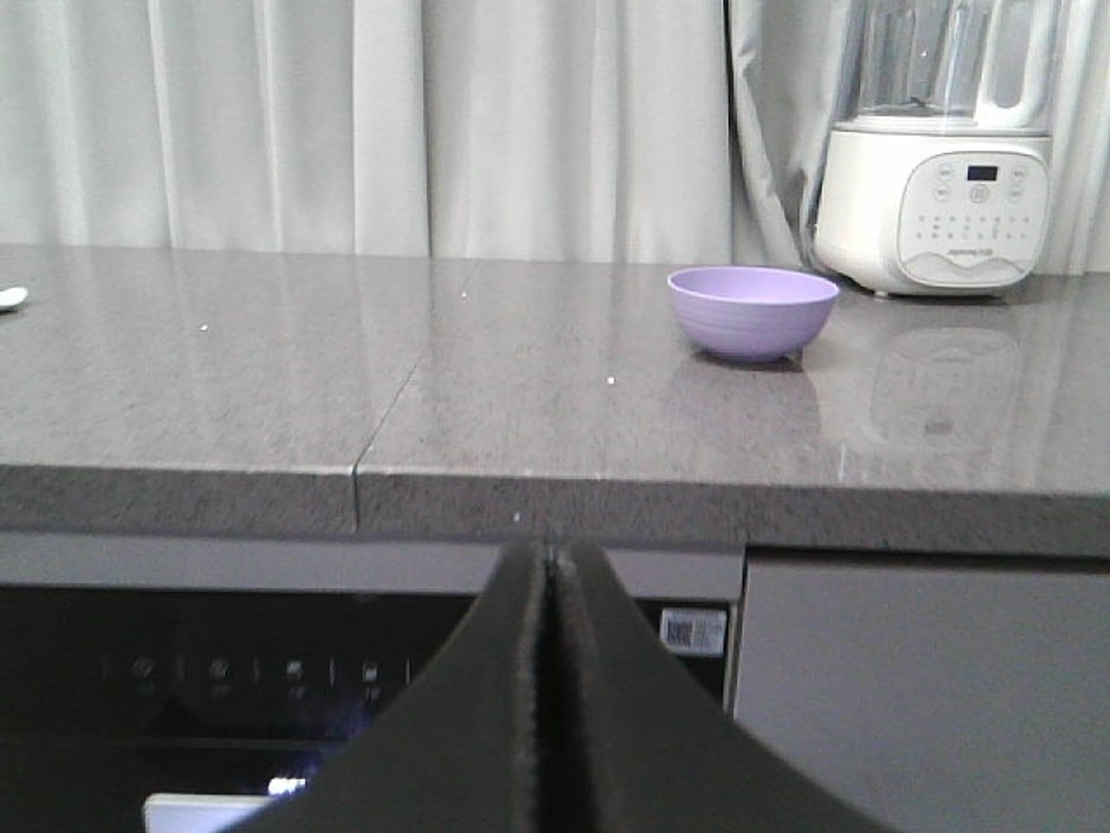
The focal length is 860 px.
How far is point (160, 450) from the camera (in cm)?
50.4
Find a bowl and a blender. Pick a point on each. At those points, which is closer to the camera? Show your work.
Bowl: pixel (750, 313), depth ≈ 63.6 cm
Blender: pixel (933, 191), depth ≈ 83.9 cm
Depths: 63.6 < 83.9
Answer: bowl
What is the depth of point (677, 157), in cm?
105.0
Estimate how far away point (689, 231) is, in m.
1.075
